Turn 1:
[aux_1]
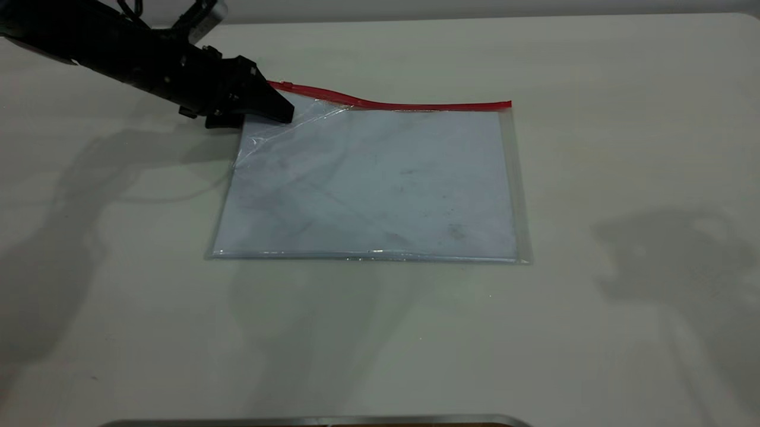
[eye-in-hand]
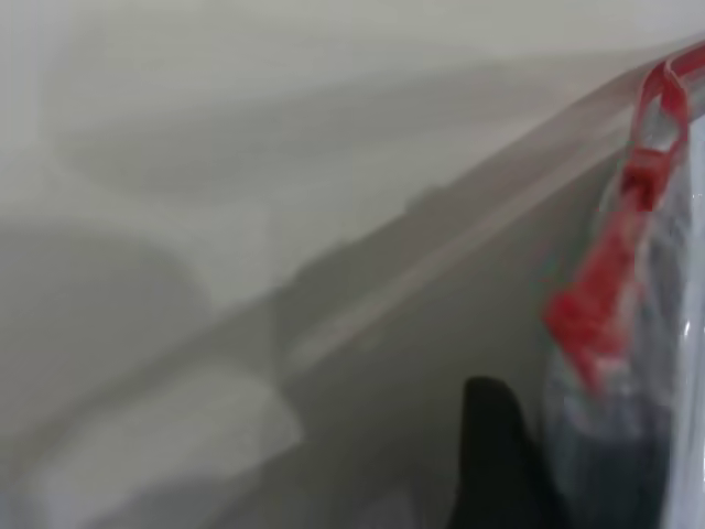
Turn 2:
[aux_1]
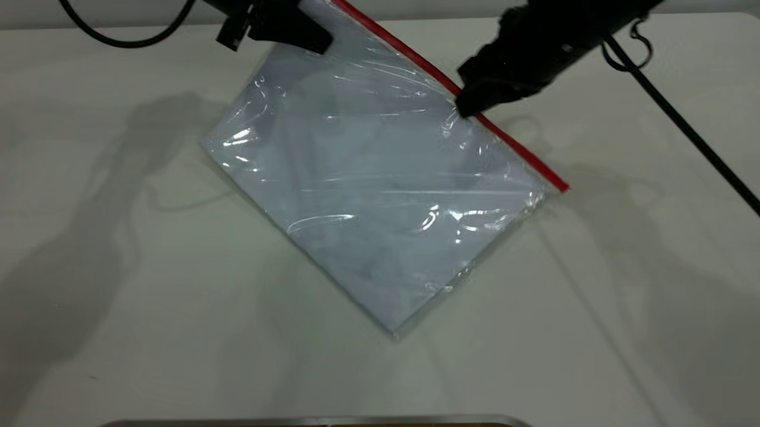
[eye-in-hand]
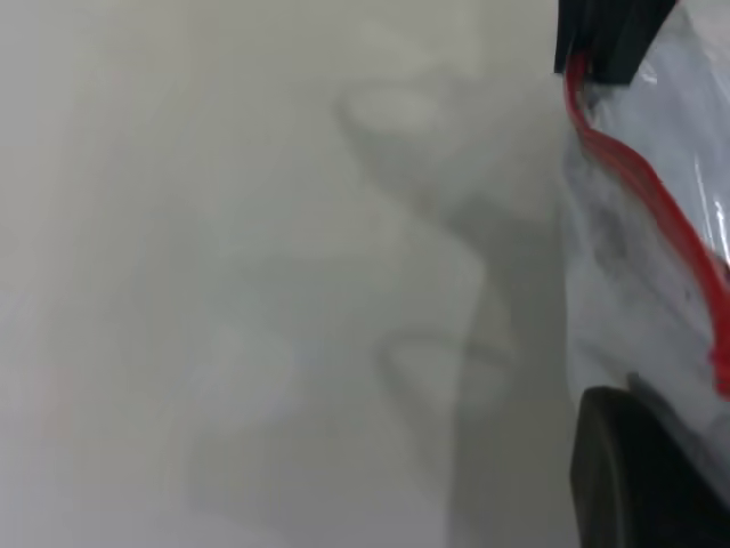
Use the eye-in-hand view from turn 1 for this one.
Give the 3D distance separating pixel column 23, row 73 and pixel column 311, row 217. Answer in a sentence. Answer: It's about 2in.
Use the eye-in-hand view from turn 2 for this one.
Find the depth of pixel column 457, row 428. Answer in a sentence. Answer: Its depth is about 10in.
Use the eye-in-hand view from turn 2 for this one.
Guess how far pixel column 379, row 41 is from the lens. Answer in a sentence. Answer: It's 15in away.
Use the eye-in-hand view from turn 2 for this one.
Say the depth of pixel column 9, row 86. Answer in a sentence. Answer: That's 14in.
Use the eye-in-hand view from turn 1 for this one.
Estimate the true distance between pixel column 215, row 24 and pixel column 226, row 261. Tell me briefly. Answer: Somewhere around 2in.
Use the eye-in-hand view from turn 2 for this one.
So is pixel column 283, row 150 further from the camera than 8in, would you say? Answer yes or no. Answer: Yes
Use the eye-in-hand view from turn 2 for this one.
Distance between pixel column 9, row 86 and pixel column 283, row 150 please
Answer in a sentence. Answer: They're about 6in apart.
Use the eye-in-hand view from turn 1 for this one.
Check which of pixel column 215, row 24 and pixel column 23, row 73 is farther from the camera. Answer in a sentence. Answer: That's pixel column 215, row 24.
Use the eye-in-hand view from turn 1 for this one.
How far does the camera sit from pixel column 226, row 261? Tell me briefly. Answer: Roughly 5in from the viewpoint.
